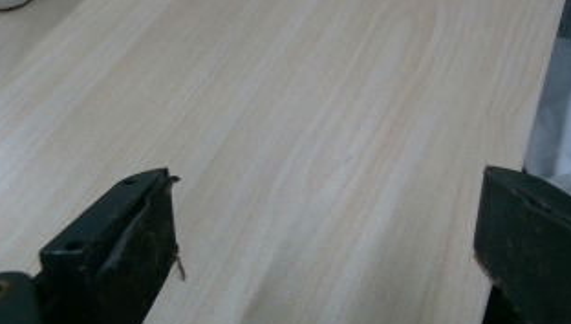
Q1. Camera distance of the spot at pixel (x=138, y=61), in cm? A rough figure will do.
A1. 20cm.

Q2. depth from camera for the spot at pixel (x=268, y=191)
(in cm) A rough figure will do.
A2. 15cm.

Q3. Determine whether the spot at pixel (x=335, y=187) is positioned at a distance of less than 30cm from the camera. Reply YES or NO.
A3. YES.

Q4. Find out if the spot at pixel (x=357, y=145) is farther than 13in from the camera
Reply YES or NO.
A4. NO.

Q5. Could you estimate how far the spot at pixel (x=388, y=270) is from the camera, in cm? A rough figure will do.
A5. 13cm.

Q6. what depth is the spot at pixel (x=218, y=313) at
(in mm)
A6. 129mm.

